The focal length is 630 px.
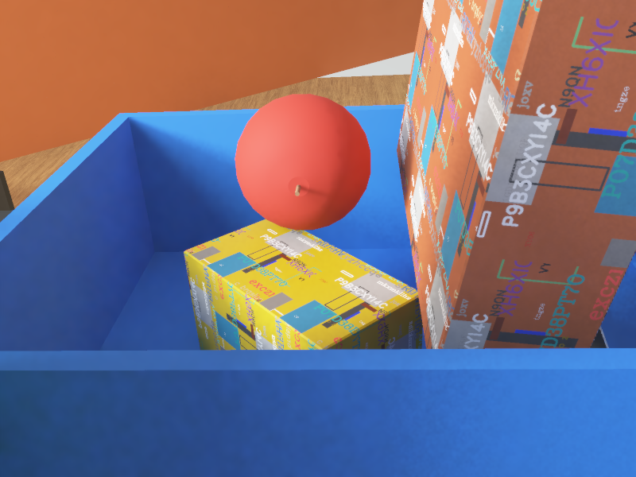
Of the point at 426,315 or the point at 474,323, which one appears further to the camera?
the point at 426,315

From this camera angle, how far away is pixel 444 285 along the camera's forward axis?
264 mm

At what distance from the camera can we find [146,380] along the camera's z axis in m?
0.215

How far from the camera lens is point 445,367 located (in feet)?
0.679

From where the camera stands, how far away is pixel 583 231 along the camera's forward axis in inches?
8.80

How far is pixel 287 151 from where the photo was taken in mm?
344

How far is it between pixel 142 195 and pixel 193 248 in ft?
0.492

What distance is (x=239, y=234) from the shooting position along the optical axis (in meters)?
0.386

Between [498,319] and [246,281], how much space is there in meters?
0.142

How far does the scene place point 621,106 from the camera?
0.197m

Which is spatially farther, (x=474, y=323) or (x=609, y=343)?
(x=609, y=343)

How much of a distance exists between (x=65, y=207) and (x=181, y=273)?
140 mm

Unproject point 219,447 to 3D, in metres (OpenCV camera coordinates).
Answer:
(-0.036, 0.076, 0.228)

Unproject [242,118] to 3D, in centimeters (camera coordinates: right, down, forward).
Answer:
(-5.7, -9.0, 46.9)

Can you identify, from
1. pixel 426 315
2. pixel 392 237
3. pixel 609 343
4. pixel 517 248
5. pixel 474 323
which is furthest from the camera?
pixel 392 237

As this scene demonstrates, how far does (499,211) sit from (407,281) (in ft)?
0.835

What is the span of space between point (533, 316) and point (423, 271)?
0.073 metres

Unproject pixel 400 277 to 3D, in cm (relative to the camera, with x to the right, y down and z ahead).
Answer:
(6.2, 2.9, 47.7)

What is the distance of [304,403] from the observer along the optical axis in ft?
0.709

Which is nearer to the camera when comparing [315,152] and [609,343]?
[315,152]

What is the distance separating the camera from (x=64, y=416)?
8.86 inches

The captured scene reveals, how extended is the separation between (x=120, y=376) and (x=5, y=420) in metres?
0.051

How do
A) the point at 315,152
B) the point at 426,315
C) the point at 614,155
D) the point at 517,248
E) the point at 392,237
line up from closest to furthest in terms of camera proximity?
the point at 614,155
the point at 517,248
the point at 426,315
the point at 315,152
the point at 392,237
